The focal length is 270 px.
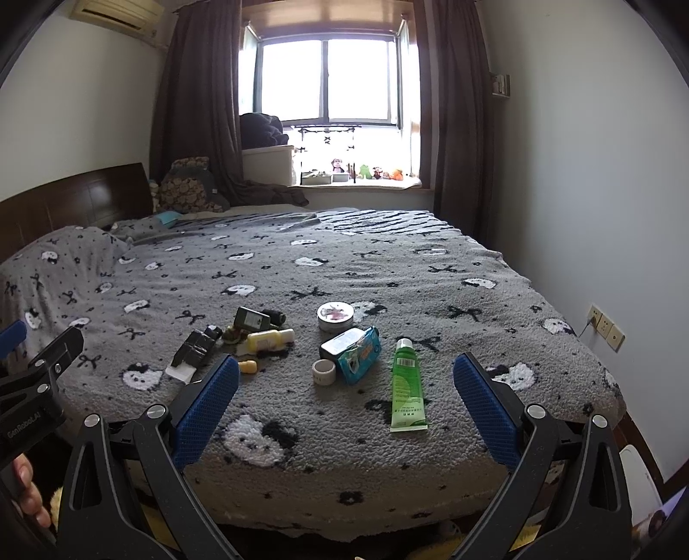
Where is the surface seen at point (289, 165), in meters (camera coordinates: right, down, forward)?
(-0.392, -0.856, 1.770)

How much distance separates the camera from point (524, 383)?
321 mm

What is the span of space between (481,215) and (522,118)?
80.6cm

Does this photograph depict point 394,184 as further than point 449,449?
Yes

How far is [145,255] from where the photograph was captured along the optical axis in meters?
0.91

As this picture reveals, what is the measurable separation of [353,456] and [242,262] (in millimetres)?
691

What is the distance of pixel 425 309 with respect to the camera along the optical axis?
1.786ft

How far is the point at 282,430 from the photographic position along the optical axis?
28.7 centimetres

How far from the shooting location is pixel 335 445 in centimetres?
27.3

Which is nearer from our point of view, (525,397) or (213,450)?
(213,450)

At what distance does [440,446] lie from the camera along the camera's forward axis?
259mm

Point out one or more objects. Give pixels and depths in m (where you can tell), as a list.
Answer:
- wall [603, 172]
- green tube [405, 385]: 0.342 m
- wipes pack [358, 355]: 0.373 m
- bed [387, 267]: 0.740 m
- tape roll [323, 371]: 0.374 m

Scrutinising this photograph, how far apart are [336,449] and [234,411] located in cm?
14.7

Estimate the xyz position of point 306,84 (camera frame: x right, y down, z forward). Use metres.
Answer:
(-0.358, -1.930, 2.034)

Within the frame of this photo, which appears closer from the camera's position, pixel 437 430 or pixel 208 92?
pixel 437 430

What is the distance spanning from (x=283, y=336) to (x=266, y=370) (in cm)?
7.3

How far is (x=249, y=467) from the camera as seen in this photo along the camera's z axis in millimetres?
246

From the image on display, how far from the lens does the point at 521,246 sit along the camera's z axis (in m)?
1.45
